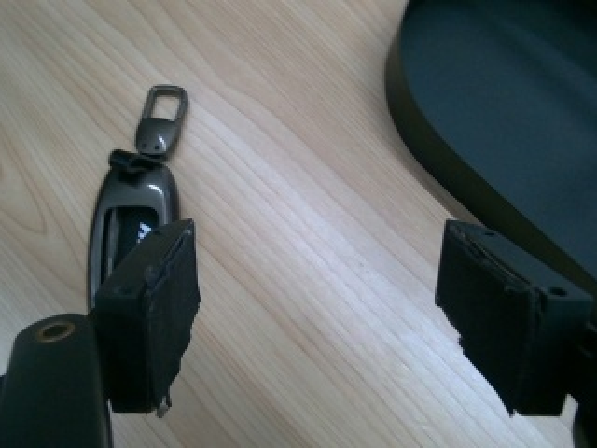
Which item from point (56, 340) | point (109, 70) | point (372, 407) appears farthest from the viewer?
point (109, 70)

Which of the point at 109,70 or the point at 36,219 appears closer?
the point at 36,219

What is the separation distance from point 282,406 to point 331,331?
0.040 metres

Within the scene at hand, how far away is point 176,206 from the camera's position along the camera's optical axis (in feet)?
0.623

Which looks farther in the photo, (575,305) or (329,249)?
(329,249)

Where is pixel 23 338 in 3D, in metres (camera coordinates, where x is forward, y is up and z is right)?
(0.062, -0.018, -0.044)

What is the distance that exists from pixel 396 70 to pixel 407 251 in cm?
9.1

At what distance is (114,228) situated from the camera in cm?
18.3

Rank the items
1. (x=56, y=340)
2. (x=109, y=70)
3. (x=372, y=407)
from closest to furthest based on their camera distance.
(x=56, y=340)
(x=372, y=407)
(x=109, y=70)

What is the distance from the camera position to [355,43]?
0.765 ft

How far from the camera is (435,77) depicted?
23.0 cm

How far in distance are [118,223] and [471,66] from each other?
208 mm

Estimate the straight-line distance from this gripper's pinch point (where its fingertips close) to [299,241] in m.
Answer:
0.089

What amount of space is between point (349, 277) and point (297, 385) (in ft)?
0.183

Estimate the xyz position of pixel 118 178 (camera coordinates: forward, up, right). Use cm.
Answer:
(18.5, 2.1, -8.4)

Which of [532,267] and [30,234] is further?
[30,234]

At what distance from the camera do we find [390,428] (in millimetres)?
182

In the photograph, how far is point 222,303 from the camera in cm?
19.2

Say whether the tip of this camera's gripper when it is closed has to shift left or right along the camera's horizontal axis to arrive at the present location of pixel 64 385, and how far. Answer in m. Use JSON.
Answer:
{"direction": "left", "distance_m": 0.036}

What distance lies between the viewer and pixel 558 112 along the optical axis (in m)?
0.229

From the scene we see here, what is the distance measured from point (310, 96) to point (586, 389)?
188 millimetres

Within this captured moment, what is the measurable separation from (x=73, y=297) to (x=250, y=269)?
0.085m

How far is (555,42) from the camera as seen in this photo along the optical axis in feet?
0.790

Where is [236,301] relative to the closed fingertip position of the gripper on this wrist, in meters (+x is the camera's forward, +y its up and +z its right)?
(0.080, -0.031, -0.034)

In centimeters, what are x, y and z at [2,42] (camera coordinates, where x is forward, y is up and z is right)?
(22.1, 10.3, -16.7)

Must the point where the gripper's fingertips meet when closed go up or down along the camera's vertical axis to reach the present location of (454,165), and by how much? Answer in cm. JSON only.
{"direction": "up", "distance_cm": 3.4}

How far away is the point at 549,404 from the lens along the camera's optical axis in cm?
7.2
